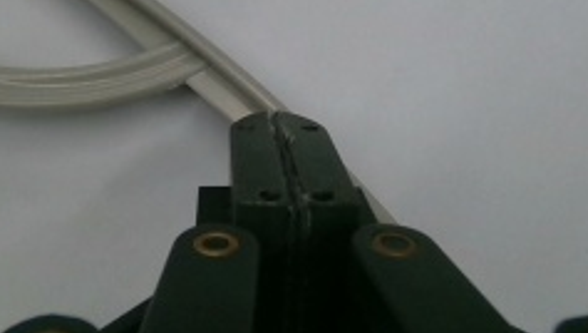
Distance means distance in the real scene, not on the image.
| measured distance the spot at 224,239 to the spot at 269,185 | 11 mm. |
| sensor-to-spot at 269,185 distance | 78 mm. |
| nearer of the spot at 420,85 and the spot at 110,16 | The spot at 110,16. |
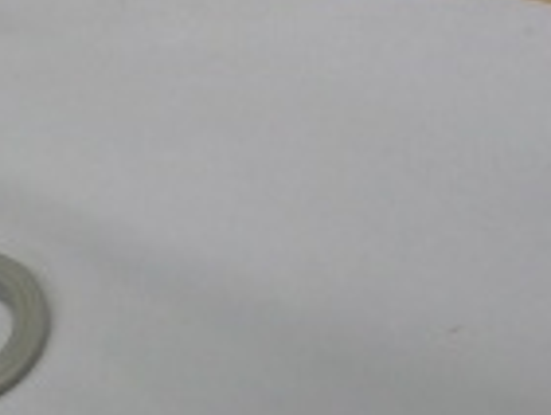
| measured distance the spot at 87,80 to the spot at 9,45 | 58 mm. |
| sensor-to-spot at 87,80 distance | 396 mm. |
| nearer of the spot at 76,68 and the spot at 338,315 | The spot at 338,315. |
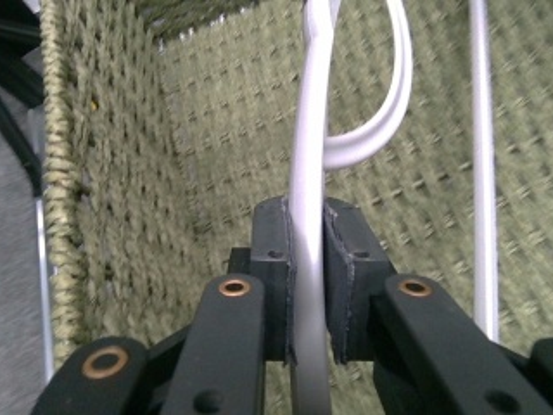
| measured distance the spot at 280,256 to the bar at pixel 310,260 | 14 mm. |
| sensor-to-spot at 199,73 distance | 258 mm. |
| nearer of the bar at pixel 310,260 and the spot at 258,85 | The bar at pixel 310,260. |
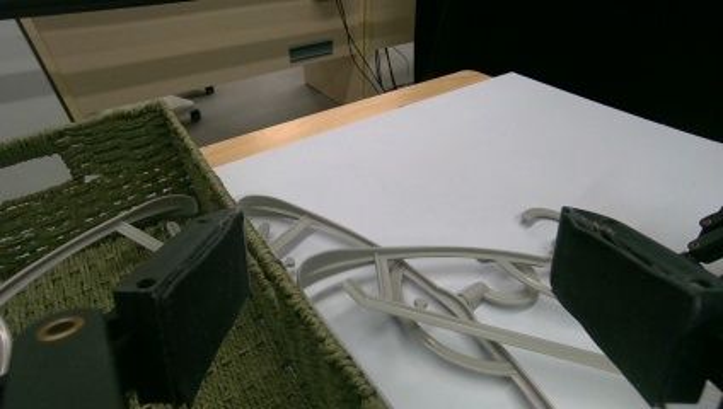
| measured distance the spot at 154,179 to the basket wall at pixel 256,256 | 218 mm. |
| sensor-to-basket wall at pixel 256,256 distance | 182 mm. |
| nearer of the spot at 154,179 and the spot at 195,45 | The spot at 154,179. |
